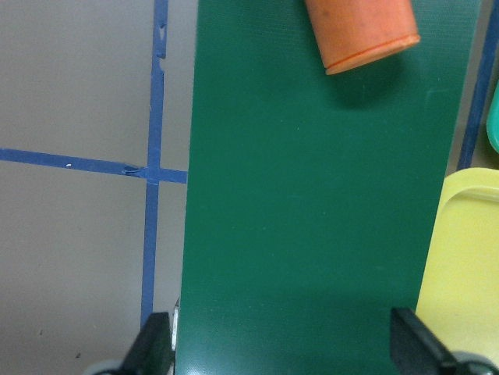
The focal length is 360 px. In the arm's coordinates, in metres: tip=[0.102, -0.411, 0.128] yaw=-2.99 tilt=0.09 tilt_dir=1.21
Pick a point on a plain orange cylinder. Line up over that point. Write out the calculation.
Plain orange cylinder: at (357, 33)
Spot straight below the gripper: (275, 265)
Error right in the picture ≈ 0.036 m
Error up in the picture ≈ 0.125 m
Picture right, in the arm's axes = (cos(yaw), sin(yaw)) = (cos(-2.99), sin(-2.99)) = (-0.989, -0.151)
Picture up, in the arm's axes = (-sin(yaw), cos(yaw)) = (0.151, -0.989)
Move = error right × picture right + error up × picture up = 0.036 × (-0.989, -0.151) + 0.125 × (0.151, -0.989) = (-0.017, -0.129) m
Target = tip + move = (0.102, -0.411) + (-0.017, -0.129) = (0.085, -0.540) m
Length of the move = √((-0.017)² + (-0.129)²) = 0.130 m
Lined up to begin with (within 0.02 m)? 0.130 ≥ 0.02, so no
